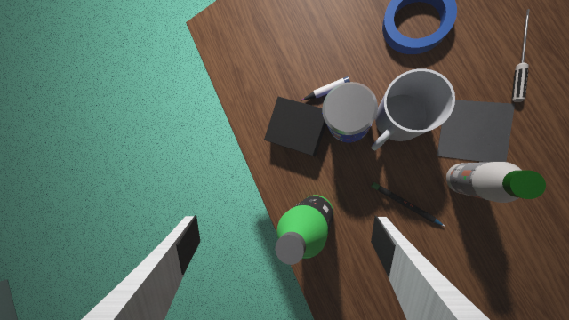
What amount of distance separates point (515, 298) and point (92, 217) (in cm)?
187.9

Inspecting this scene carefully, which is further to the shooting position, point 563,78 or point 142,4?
point 142,4

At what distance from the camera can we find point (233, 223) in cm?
120.5

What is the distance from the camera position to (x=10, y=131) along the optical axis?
1675 millimetres

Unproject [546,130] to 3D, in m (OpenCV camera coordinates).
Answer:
(0.392, -0.045, 0.355)

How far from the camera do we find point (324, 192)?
43.8 centimetres

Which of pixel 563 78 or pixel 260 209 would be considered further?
pixel 260 209

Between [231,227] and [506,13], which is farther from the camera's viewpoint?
[231,227]

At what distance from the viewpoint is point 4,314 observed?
5.096 ft

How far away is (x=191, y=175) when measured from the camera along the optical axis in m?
1.28

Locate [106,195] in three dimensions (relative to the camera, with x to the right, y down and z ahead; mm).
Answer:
(-1075, 212, 1429)

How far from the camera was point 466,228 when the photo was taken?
0.38 metres

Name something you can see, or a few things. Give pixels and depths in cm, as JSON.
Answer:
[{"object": "can", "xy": [349, 111], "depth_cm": 32.4}, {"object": "marker", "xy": [325, 89], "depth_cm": 42.8}, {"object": "tile", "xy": [476, 132], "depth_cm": 37.6}, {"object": "mug", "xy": [413, 106], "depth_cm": 39.9}, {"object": "box", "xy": [296, 126], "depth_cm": 41.7}, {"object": "bottle", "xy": [305, 227], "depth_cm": 27.1}]

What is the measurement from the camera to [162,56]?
1.35 m

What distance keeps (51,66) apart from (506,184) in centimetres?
233.4

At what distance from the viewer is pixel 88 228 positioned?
145.7 cm

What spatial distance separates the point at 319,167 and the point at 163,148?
116.4 centimetres

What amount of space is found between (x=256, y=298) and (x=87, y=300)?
3.647ft
